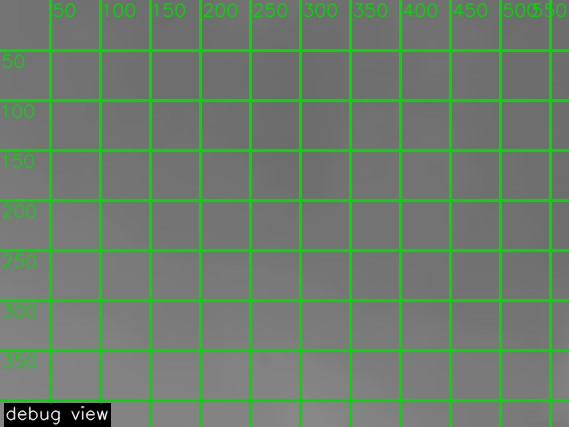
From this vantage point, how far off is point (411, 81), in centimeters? about 26.8 centimeters
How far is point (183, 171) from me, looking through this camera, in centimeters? about 26.1 centimeters
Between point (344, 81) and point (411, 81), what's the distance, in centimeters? about 2.2 centimeters
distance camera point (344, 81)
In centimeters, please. about 26.5 centimeters
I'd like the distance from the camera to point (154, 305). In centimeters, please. about 26.1 centimeters
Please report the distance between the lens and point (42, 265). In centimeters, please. about 25.7 centimeters
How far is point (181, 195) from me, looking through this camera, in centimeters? about 26.1 centimeters
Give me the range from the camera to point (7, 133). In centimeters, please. about 25.5 centimeters
